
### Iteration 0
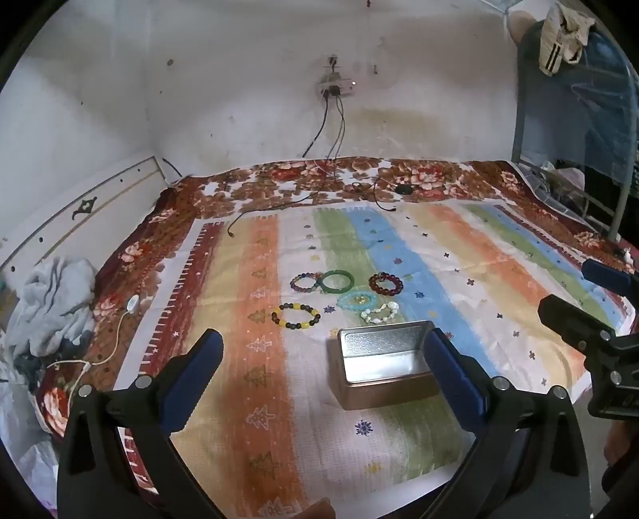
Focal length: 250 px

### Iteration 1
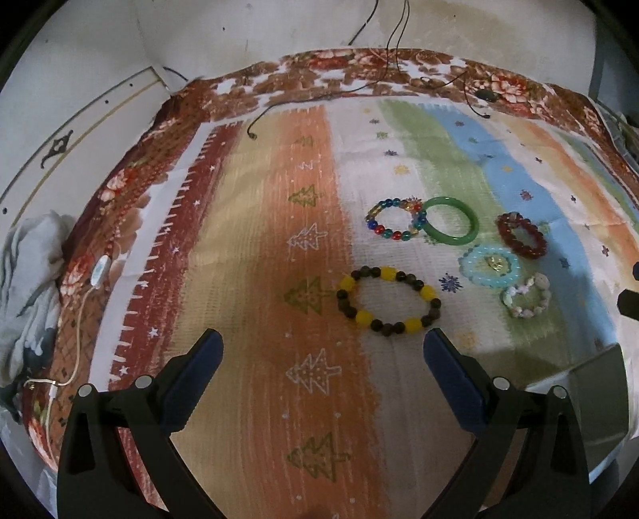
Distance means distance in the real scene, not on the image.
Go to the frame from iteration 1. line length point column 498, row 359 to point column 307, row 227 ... 231 mm.

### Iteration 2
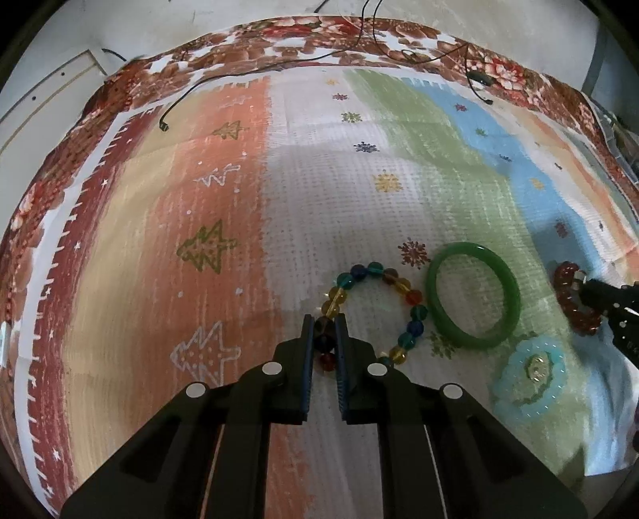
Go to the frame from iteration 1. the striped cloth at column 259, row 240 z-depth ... 261 mm.

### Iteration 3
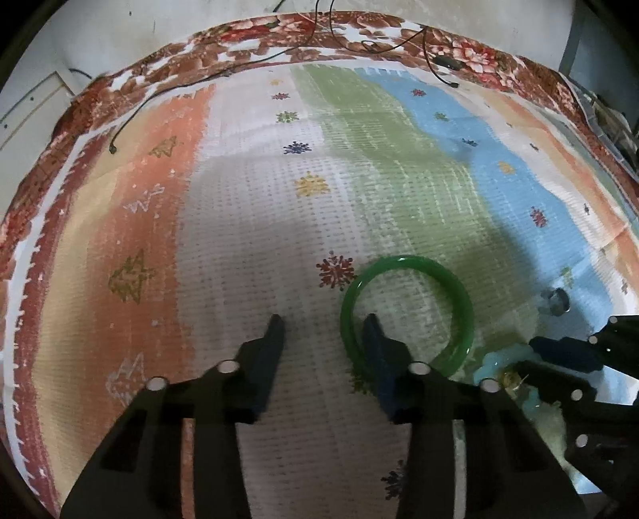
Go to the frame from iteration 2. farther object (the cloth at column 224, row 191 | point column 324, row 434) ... The cloth at column 224, row 191.
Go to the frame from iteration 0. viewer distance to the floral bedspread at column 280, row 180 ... 1043 mm.
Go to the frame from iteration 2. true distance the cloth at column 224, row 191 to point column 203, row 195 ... 17 mm.
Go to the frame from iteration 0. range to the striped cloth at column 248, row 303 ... 466 mm.
